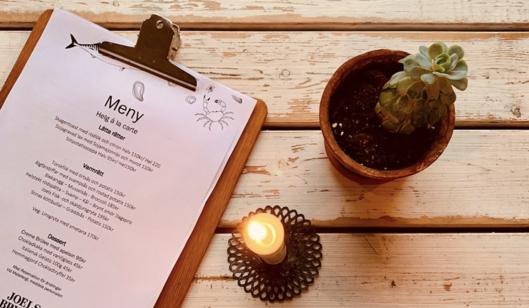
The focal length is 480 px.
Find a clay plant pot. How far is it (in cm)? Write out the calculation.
Location: (339, 153)
Edge pixels: (343, 64), (406, 175)
Size in pixels = √((406 - 343)² + (175 - 64)²) = 128 px
Actual size ≈ 10.8 cm
Distance = focal length × actual size / size in pixels = 480 × 10.8 / 128 = 40.5 cm
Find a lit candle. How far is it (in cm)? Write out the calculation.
Location: (265, 237)
Edge pixels: (254, 214), (278, 262)
Size in pixels = √((278 - 254)² + (262 - 214)²) = 54 px
Actual size ≈ 4.4 cm
Distance = focal length × actual size / size in pixels = 480 × 4.4 / 54 = 39.1 cm
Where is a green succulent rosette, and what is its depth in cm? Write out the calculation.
Location: (422, 88)
Edge pixels: (384, 128), (461, 48)
Size in pixels = √((461 - 384)² + (128 - 48)²) = 111 px
Actual size ≈ 8.3 cm
Distance = focal length × actual size / size in pixels = 480 × 8.3 / 111 = 35.9 cm
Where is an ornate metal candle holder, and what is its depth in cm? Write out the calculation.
Location: (283, 271)
Edge pixels: (237, 282), (317, 235)
Size in pixels = √((317 - 237)² + (282 - 235)²) = 93 px
Actual size ≈ 8.7 cm
Distance = focal length × actual size / size in pixels = 480 × 8.7 / 93 = 44.9 cm
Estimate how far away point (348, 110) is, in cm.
43.3
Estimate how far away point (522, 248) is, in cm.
46.1
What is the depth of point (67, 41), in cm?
47.4
